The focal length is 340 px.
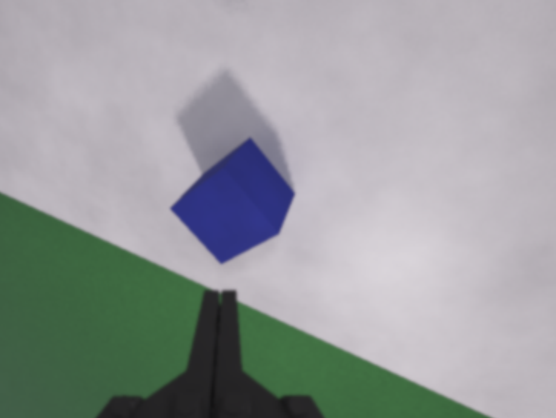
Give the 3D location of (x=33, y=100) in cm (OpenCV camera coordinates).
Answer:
(-17.1, -7.5, 21.9)

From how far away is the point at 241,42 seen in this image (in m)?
0.172

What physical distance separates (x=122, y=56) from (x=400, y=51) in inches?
5.89

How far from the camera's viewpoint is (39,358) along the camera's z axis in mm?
2061

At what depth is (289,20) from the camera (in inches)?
6.42

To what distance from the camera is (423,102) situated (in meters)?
0.170

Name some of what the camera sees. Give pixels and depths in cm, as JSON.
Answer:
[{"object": "cube", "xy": [235, 203], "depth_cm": 17.0}]

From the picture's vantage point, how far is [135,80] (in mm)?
195

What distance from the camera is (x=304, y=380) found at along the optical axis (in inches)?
57.60

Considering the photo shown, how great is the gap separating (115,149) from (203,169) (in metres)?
0.066

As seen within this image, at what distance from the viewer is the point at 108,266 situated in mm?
1399

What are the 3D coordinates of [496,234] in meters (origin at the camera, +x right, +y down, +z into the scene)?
(0.115, 0.014, 0.196)

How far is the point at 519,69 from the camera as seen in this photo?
15.6 centimetres
